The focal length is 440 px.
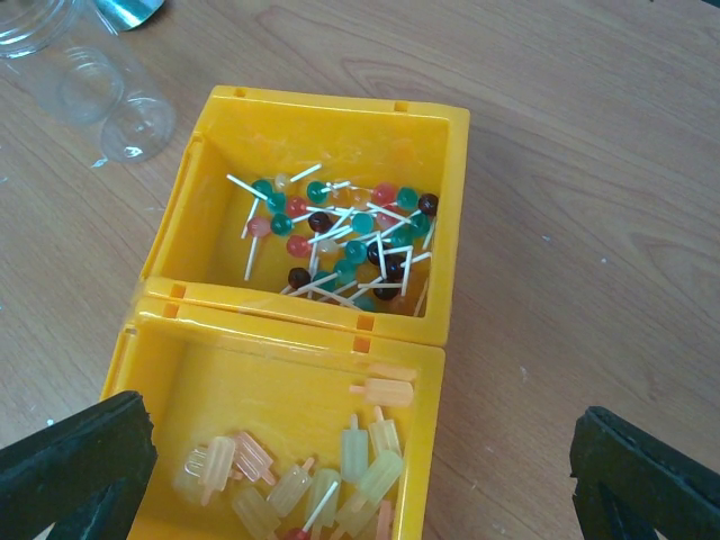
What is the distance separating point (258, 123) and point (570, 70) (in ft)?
0.739

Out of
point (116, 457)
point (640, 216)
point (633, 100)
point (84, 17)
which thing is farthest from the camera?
point (633, 100)

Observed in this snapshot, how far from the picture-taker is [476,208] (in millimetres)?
285

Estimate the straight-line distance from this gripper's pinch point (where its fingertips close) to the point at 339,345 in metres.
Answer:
0.092

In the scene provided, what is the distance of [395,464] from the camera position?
0.770ft

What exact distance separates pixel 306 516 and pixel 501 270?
17.9cm

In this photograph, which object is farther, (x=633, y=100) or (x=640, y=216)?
(x=633, y=100)

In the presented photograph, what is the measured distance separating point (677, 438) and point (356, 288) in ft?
0.626

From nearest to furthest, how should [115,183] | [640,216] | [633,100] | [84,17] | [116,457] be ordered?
[116,457]
[84,17]
[640,216]
[633,100]
[115,183]

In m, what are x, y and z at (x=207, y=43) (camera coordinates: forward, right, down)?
(0.358, -0.126, -0.185)

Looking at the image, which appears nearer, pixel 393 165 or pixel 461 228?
pixel 393 165

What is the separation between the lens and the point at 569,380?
24.6cm

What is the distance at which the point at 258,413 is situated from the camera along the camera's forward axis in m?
0.256

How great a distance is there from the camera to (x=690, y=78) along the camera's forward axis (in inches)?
11.78

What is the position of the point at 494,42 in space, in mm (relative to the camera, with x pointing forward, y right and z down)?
(327, 100, -170)

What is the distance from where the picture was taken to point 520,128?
0.987 feet

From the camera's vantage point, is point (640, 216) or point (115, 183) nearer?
point (640, 216)

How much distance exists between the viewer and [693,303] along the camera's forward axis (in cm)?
25.1

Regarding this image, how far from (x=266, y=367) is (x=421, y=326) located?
11.9 centimetres

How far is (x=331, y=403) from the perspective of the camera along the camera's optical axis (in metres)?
0.253

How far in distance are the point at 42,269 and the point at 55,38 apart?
0.509ft

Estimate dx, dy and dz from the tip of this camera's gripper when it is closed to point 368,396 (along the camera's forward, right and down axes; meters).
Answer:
(0.154, 0.003, 0.038)

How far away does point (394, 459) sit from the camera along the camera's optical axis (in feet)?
0.773

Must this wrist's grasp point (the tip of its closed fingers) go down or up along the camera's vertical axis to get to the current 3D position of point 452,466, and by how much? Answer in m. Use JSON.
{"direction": "down", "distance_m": 0.073}

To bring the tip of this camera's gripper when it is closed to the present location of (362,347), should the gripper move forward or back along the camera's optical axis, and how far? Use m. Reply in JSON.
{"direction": "forward", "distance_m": 0.090}

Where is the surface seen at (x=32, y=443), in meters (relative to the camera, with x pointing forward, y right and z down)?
(0.070, -0.053, 0.028)

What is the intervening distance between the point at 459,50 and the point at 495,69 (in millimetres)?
32
